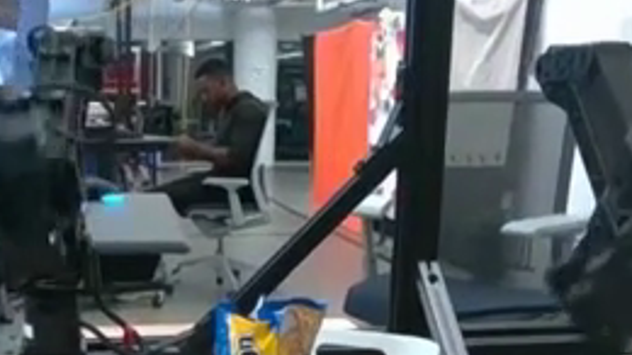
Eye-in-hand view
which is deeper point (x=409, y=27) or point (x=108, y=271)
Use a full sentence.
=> In this photo, of point (x=409, y=27) and point (x=108, y=271), the more distant one is point (x=108, y=271).
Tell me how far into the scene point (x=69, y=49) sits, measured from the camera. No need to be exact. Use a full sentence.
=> Seen from the camera, point (x=69, y=49) lies at a depth of 77 centimetres.
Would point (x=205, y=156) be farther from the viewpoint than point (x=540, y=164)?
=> Yes.
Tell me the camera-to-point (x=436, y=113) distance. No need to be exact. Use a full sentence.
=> From the lens, point (x=436, y=113) is about 80 centimetres away.
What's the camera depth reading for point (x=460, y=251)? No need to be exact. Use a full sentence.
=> From the lens, point (x=460, y=251) is about 261 centimetres away.
